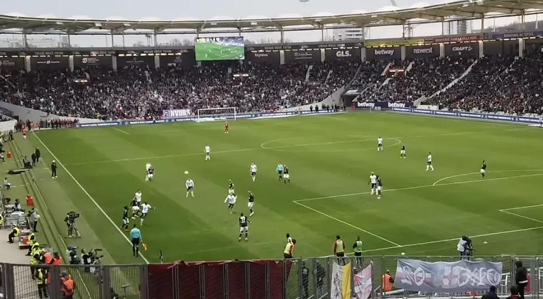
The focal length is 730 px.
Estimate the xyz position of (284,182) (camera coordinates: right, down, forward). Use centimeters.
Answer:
(75, 184, 4005)

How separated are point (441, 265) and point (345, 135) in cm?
4437

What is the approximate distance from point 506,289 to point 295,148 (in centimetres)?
3582

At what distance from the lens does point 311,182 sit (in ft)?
132

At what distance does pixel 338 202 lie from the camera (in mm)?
34635

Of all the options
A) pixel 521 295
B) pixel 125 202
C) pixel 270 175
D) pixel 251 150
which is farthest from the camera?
pixel 251 150

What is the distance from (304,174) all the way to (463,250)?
1988cm

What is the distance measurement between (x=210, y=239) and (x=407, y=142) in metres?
31.5

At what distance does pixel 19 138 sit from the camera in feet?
224

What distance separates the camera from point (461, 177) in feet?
132

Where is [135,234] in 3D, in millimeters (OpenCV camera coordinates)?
(-4790, 3010, 25962)

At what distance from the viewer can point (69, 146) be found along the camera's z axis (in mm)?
60969

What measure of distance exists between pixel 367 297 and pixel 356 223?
37.6 ft

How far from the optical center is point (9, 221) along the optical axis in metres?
30.9

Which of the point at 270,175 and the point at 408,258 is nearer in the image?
the point at 408,258

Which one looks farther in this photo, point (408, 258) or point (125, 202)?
point (125, 202)

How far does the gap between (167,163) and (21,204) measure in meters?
14.6

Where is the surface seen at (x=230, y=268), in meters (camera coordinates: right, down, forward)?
(-0.74, 2.15, 13.23)

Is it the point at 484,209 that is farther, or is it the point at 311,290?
the point at 484,209

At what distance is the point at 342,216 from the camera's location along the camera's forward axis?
104 ft

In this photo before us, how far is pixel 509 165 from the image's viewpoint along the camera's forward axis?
143 feet

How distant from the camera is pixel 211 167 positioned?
46.7m

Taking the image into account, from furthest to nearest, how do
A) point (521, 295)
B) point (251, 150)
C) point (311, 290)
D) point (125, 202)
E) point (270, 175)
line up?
1. point (251, 150)
2. point (270, 175)
3. point (125, 202)
4. point (311, 290)
5. point (521, 295)
